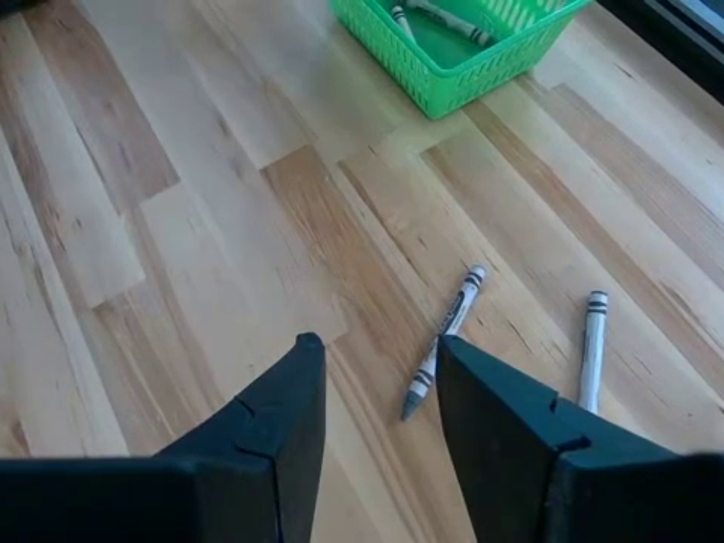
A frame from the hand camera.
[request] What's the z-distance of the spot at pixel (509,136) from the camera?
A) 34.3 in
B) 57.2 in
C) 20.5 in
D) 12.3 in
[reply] D
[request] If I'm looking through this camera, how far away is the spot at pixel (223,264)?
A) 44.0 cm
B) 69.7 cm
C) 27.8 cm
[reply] C
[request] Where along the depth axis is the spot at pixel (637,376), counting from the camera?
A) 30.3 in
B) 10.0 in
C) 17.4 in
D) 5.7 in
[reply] B
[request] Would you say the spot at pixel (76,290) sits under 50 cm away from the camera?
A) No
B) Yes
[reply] B
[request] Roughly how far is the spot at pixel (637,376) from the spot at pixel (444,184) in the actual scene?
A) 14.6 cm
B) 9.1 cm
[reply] A
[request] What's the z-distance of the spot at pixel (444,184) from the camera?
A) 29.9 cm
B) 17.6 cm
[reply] A
